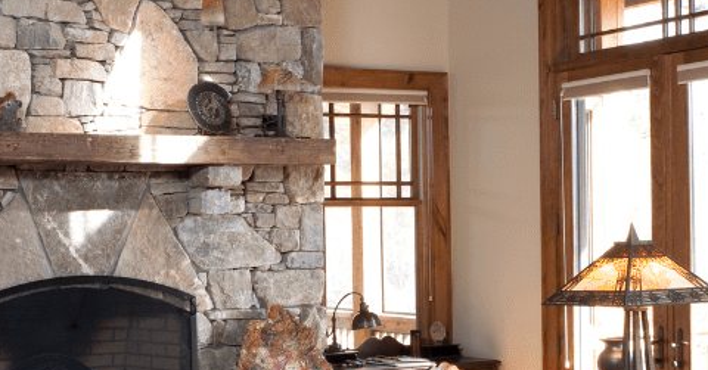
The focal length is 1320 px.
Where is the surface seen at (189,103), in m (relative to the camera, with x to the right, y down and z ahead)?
(-0.73, -0.36, 5.86)

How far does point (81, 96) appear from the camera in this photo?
568 centimetres

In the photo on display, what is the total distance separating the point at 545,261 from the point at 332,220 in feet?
4.05

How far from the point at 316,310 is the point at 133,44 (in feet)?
4.80

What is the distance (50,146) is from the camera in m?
5.31

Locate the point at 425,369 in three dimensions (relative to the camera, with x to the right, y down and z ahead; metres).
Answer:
(0.36, 0.93, 6.67)

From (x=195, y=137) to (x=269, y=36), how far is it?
2.45ft

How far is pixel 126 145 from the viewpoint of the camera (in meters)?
5.42

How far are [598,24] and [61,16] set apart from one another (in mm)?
2759

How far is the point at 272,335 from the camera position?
18.9 ft

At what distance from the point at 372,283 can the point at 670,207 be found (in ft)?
6.18

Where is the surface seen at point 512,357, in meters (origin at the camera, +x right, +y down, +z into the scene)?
(0.87, 0.94, 7.25)

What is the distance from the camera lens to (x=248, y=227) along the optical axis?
19.7 feet

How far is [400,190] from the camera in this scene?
7585 mm

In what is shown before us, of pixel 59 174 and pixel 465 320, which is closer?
pixel 59 174

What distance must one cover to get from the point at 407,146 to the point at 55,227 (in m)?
2.59

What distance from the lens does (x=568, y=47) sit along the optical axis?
22.8 feet

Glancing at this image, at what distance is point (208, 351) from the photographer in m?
5.88

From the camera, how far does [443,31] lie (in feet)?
25.3

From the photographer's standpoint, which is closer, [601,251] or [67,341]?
[67,341]
